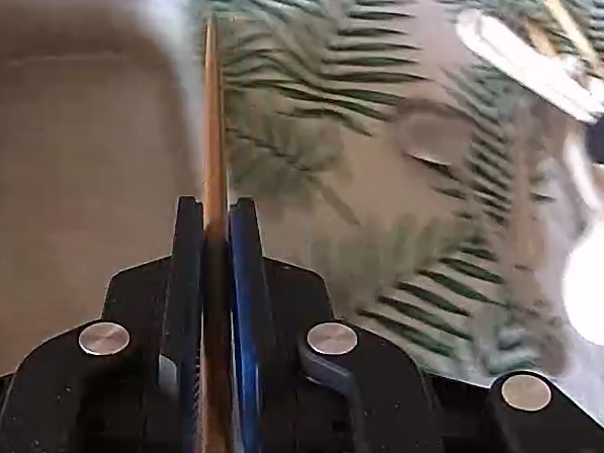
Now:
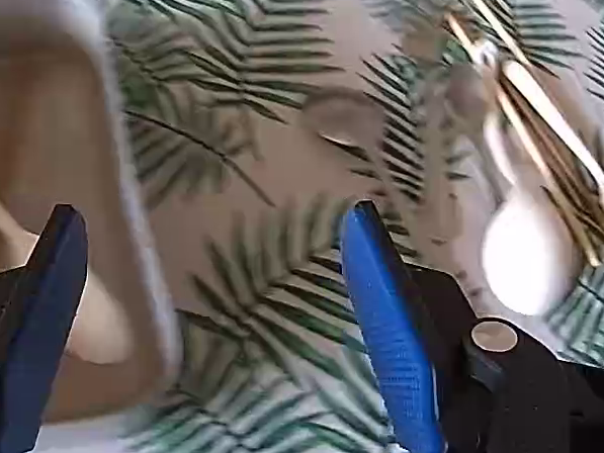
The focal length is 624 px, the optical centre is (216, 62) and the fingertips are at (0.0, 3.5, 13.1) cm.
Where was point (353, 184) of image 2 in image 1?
[439, 205]
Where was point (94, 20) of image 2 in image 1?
[170, 18]
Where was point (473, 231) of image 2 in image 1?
[556, 257]
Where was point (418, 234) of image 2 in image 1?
[504, 259]
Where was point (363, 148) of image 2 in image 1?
[450, 165]
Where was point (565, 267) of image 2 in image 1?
out of view
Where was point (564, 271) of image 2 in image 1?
out of view
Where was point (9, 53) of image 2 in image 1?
[76, 50]
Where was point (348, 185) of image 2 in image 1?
[434, 206]
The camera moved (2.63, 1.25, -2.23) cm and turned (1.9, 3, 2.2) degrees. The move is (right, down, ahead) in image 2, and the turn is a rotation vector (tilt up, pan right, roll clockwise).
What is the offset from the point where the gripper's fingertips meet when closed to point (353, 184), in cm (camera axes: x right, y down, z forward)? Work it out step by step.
Same point in image 1: (439, 205)
Lens distortion: too large to triangulate
Estimated depth ~ 31.0 cm
Right of the camera ~ 7.0 cm
Down from the camera ~ 6.3 cm
Offset = (right, down, depth) - fingertips = (7.0, 6.3, 31.0) - (0.0, 3.5, 13.1) = (7.0, 2.8, 17.9) cm
Between the fingers? no
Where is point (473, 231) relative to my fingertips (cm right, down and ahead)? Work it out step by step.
Same point in image 1: (556, 257)
Lens distortion: too large to triangulate
Estimated depth ~ 29.7 cm
Right of the camera ~ 13.4 cm
Down from the camera ~ 8.8 cm
Offset = (right, down, depth) - fingertips = (13.4, 8.8, 29.7) - (0.0, 3.5, 13.1) = (13.4, 5.3, 16.6) cm
Between the fingers? no
